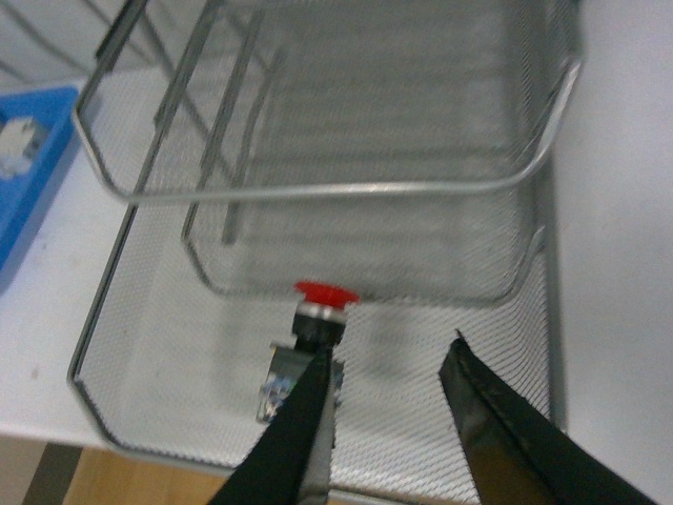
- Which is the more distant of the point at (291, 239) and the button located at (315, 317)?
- Of the pair the point at (291, 239) and the button located at (315, 317), the one farther out is the point at (291, 239).
